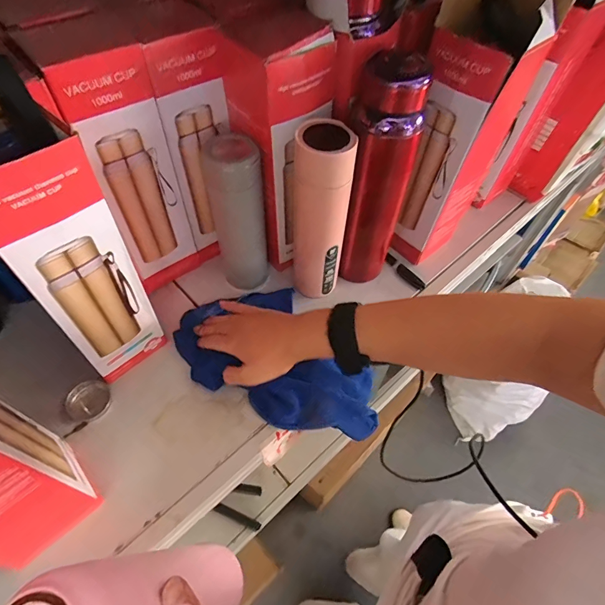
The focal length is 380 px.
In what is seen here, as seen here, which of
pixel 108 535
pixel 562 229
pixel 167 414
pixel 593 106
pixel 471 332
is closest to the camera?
pixel 471 332

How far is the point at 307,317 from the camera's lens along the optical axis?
1.402 feet

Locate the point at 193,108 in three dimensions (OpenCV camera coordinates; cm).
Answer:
(-11.8, -20.9, 41.0)

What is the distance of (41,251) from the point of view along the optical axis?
11.85 inches

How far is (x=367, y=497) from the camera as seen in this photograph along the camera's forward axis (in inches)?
49.87

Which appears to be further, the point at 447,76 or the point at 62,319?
the point at 447,76

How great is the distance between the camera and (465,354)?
340 mm

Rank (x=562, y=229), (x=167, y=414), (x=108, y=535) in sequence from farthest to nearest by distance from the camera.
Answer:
(x=562, y=229) → (x=167, y=414) → (x=108, y=535)

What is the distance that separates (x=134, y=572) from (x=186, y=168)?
0.398m

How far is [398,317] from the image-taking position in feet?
1.194

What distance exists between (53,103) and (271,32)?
0.801 ft

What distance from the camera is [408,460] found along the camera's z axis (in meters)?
1.352

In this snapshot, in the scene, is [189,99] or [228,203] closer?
[189,99]

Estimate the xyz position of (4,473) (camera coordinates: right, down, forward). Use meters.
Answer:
(-0.204, 0.117, 0.260)

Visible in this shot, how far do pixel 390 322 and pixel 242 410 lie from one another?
0.212 m

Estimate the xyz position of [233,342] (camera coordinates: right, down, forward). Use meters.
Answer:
(-0.081, 0.047, 0.448)

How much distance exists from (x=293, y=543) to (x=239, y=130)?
1213 mm

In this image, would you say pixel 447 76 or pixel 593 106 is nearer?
pixel 447 76

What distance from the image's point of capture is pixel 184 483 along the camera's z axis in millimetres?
414

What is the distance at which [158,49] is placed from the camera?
0.349 m

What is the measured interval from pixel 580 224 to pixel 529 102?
1.151 m

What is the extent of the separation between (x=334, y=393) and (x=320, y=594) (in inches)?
40.31

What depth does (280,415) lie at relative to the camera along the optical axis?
446 millimetres
